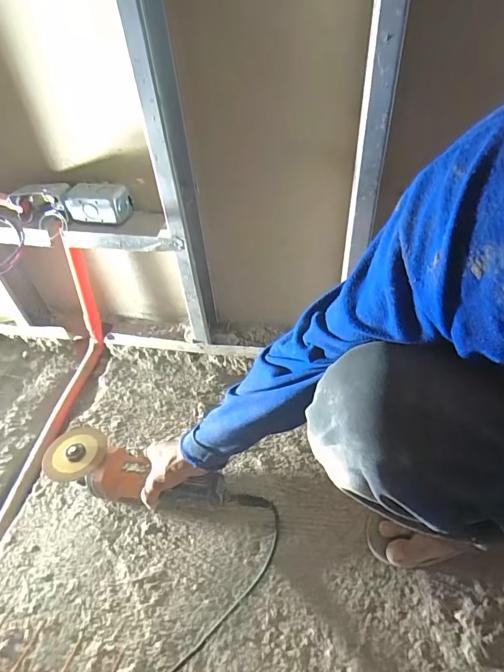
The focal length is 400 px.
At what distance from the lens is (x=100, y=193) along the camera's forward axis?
0.65 metres

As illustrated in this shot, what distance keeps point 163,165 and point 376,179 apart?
0.28 meters

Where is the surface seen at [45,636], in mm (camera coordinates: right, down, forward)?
(-271, 393, 526)

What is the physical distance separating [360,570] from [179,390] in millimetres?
440

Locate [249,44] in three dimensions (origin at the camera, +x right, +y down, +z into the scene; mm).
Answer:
(-3, -370, 510)

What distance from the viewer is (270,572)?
0.56 meters

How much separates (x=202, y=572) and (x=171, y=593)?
0.05m

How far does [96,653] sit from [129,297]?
601 millimetres

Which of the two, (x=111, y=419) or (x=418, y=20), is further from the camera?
(x=111, y=419)

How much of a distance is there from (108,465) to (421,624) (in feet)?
1.56

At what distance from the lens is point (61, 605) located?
0.55m

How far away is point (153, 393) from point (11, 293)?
371 millimetres

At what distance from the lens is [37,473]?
69.2cm

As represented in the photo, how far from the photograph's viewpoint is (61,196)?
0.64 m

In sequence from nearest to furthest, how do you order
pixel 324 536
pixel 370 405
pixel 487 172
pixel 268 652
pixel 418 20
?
1. pixel 487 172
2. pixel 370 405
3. pixel 418 20
4. pixel 268 652
5. pixel 324 536

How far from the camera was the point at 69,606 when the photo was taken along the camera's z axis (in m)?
0.55

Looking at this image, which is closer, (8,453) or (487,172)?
(487,172)

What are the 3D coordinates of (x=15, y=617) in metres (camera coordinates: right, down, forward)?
(-0.319, 0.380, 0.542)

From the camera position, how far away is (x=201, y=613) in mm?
531

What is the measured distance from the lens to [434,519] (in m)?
0.29

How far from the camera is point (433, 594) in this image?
0.53 meters

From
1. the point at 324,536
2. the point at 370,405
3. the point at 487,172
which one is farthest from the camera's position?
the point at 324,536

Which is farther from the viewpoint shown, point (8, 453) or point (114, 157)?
point (8, 453)
